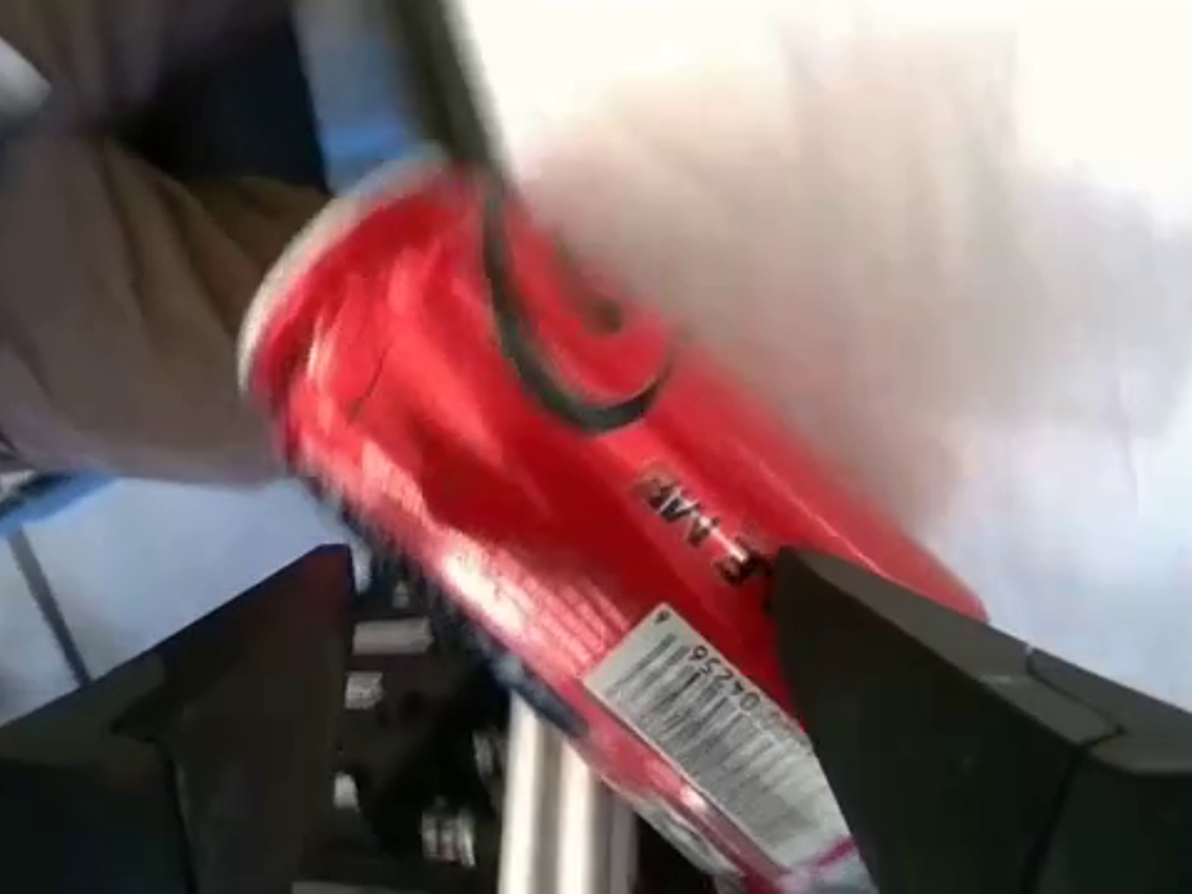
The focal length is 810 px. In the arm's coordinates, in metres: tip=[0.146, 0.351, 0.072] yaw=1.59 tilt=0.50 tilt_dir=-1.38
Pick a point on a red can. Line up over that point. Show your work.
Red can: pixel (552, 547)
Spot straight below the gripper: (586, 577)
Error right in the image ≈ -0.005 m
Error up in the image ≈ 0.003 m
Image right, in the arm's axes = (cos(yaw), sin(yaw)) = (cos(1.59), sin(1.59)) = (-0.019, 1.000)
Image up, in the arm's axes = (-sin(yaw), cos(yaw)) = (-1.000, -0.019)
Move = error right · image right + error up · image up = -0.005 · (-0.019, 1.000) + 0.003 · (-1.000, -0.019) = (-0.003, -0.005) m
Goal = tip + move = (0.146, 0.351) + (-0.003, -0.005) = (0.143, 0.346) m
Length of the move = √((-0.003)² + (-0.005)²) = 0.006 m
Already lined up (within 0.02 m)? 0.006 < 0.02, so yes
